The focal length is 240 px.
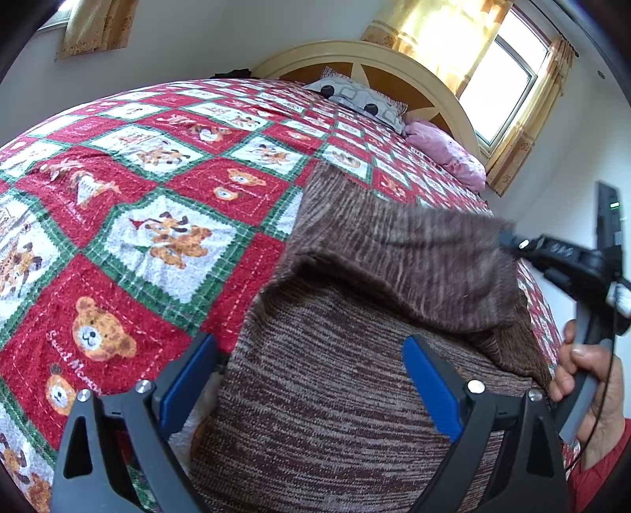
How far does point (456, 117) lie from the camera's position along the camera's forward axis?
1.191m

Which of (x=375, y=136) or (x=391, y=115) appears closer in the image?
(x=375, y=136)

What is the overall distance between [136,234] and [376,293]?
166 mm

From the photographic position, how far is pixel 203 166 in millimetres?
208

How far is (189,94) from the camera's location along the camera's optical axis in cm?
35.7

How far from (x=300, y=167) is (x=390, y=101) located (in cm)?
142.7

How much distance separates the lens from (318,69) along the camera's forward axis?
1.213m

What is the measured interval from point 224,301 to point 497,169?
203.4 cm

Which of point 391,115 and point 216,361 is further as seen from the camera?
point 391,115

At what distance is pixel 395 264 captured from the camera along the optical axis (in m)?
0.196

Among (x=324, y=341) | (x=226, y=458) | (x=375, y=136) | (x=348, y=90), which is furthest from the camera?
(x=348, y=90)

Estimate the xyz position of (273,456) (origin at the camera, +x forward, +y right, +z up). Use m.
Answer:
(0.079, -0.015, -0.079)

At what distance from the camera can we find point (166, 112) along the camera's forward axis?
26.7 centimetres

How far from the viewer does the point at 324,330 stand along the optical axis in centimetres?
13.5

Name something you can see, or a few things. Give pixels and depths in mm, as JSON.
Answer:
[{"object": "brown knit sweater", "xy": [338, 379], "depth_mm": 117}, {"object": "teddy-bear quilt", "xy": [130, 220], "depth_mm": 127}, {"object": "sleeve", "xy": [410, 257], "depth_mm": 207}]

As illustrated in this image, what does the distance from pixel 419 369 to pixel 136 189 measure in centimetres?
22.4

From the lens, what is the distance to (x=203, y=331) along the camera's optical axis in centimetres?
10.9

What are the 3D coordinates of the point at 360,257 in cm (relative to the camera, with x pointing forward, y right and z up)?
(17.7, 3.9, 0.8)
